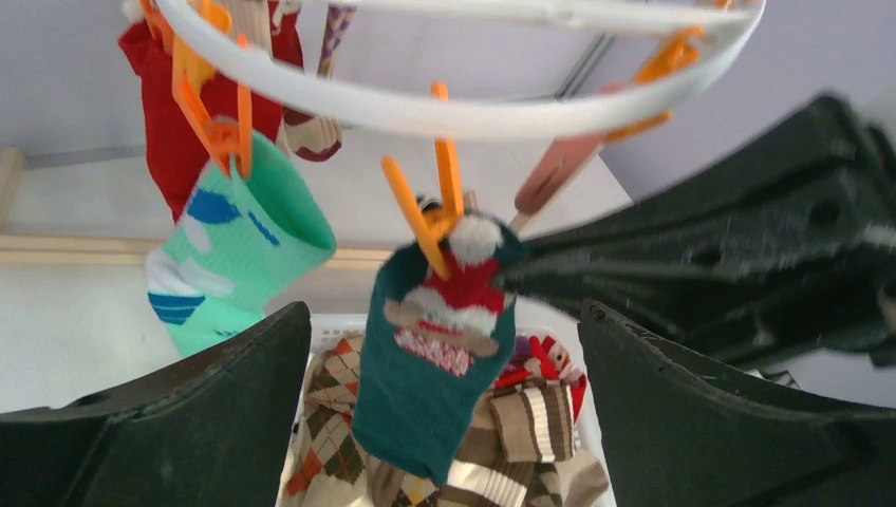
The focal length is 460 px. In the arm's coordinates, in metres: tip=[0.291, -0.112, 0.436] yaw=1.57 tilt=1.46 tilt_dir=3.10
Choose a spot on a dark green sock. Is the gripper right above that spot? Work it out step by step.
Dark green sock: at (423, 392)
Going straight down, the gripper lands at: (329, 457)
Error right in the picture ≈ 0.023 m
Error up in the picture ≈ 0.003 m
Picture right, in the arm's axes = (cos(yaw), sin(yaw)) = (cos(1.57), sin(1.57)) = (0.001, 1.000)
Picture up, in the arm's axes = (-sin(yaw), cos(yaw)) = (-1.000, 0.001)
Move = error right · picture right + error up · picture up = 0.023 · (0.001, 1.000) + 0.003 · (-1.000, 0.001) = (-0.003, 0.023) m
Target = tip + move = (0.291, -0.112) + (-0.003, 0.023) = (0.288, -0.089) m
Distance to move = √((-0.003)² + 0.023²) = 0.023 m
Lined up (within 0.02 m)? 0.023 ≥ 0.02, so no
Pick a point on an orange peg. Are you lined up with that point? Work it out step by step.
Orange peg: at (442, 216)
Going straight down, the gripper lands at: (329, 457)
Error right in the picture ≈ 0.003 m
Error up in the picture ≈ 0.048 m
Picture right, in the arm's axes = (cos(yaw), sin(yaw)) = (cos(1.57), sin(1.57)) = (0.001, 1.000)
Picture up, in the arm's axes = (-sin(yaw), cos(yaw)) = (-1.000, 0.001)
Move = error right · picture right + error up · picture up = 0.003 · (0.001, 1.000) + 0.048 · (-1.000, 0.001) = (-0.048, 0.003) m
Target = tip + move = (0.291, -0.112) + (-0.048, 0.003) = (0.243, -0.109) m
Distance to move = √((-0.048)² + 0.003²) = 0.048 m
Lined up (within 0.02 m)? 0.048 ≥ 0.02, so no
